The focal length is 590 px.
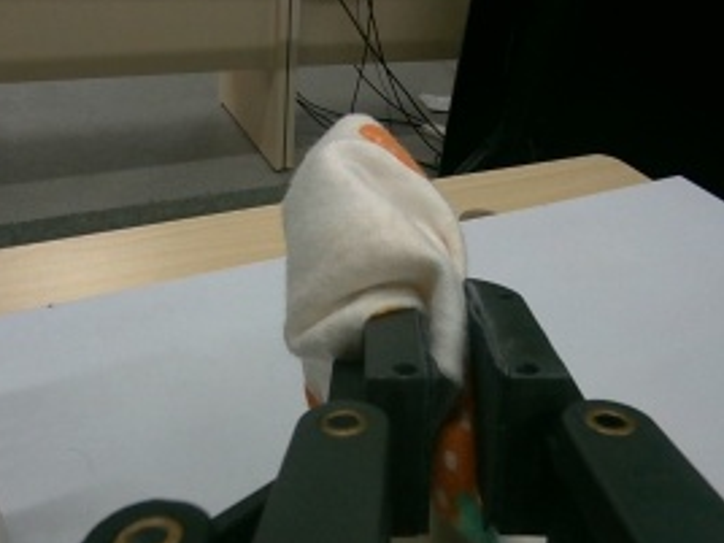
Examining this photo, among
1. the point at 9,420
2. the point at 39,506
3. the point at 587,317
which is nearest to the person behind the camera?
the point at 39,506

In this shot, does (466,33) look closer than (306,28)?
Yes

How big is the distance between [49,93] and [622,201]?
7.246 feet

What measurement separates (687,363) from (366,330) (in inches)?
15.01

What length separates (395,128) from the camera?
6.852ft

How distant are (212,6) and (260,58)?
0.648ft

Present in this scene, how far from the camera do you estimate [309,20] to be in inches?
64.81

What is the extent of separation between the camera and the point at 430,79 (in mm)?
2353

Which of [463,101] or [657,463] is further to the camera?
[463,101]

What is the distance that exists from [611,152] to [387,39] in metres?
0.778

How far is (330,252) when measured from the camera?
0.332 feet

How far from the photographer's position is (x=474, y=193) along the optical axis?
1.923ft

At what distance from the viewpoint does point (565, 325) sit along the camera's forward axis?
41.2 centimetres

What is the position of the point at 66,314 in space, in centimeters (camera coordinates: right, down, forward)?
(-18.1, 2.7, 36.7)

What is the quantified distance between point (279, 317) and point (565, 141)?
1200 mm

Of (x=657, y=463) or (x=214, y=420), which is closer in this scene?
(x=657, y=463)

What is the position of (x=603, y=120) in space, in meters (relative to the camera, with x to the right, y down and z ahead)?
(0.535, -0.334, 1.276)

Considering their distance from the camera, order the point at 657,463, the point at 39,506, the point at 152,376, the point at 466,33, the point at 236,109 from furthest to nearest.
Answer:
the point at 236,109, the point at 466,33, the point at 152,376, the point at 39,506, the point at 657,463

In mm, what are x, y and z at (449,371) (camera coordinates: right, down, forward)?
(14, 16, 95)

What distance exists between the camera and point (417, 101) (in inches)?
85.52

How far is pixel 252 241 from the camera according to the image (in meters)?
0.484

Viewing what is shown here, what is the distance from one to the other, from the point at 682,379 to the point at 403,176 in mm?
349

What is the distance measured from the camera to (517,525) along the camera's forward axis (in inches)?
3.22
